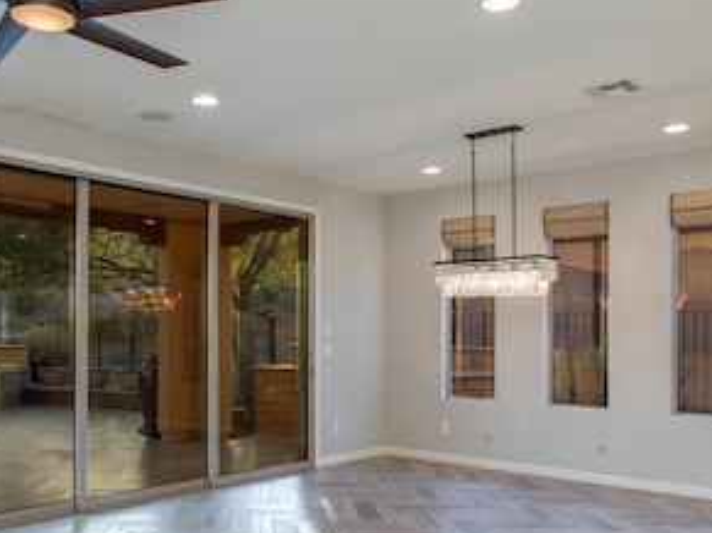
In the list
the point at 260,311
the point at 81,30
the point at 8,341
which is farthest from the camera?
the point at 260,311

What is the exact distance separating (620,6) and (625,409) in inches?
155

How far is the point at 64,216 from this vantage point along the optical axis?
5.22 metres

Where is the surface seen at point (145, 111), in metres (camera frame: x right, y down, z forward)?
(-1.46, -1.06, 4.96)

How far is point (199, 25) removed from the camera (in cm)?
360

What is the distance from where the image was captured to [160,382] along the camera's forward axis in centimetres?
598

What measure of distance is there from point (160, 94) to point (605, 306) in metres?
4.27

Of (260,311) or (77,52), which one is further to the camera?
(260,311)

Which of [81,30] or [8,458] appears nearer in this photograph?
[81,30]

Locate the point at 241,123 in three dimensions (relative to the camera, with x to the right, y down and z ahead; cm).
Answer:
(-86, -103, 530)

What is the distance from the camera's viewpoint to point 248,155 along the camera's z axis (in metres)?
6.25

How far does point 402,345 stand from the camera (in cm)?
776

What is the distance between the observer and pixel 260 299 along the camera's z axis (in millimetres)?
6803

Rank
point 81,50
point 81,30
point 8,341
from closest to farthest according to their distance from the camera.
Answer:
point 81,30 < point 81,50 < point 8,341

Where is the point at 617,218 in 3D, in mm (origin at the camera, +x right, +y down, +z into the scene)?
(2250, -398, 6590)

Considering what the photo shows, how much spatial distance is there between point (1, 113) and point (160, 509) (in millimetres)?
3013

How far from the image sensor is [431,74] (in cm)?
438

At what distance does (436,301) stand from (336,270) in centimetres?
110

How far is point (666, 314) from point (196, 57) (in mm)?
4424

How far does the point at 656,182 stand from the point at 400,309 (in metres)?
2.75

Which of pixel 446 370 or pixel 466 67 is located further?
pixel 446 370

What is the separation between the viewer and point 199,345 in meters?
6.23

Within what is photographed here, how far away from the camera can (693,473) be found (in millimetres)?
6084
